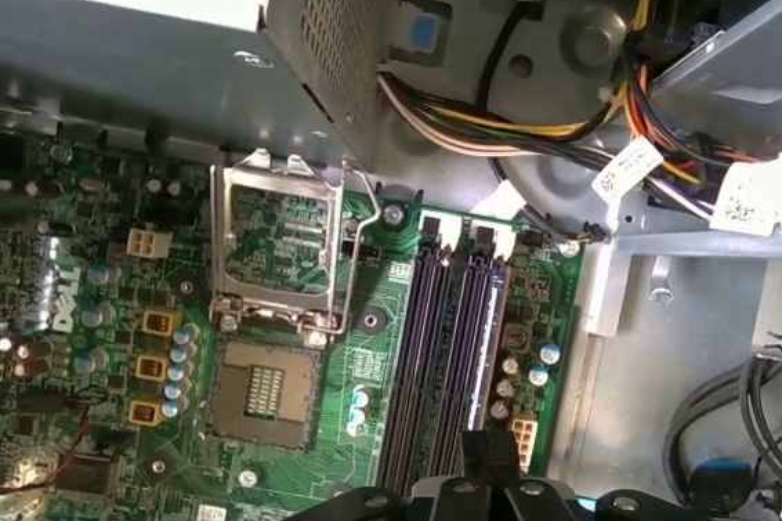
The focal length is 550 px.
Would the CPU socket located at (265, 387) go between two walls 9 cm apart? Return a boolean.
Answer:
true
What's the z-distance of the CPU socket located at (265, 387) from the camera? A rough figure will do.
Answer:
22 cm
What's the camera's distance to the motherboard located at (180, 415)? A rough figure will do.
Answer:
22 cm
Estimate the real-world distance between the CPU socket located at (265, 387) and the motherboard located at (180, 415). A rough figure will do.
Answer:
4 cm
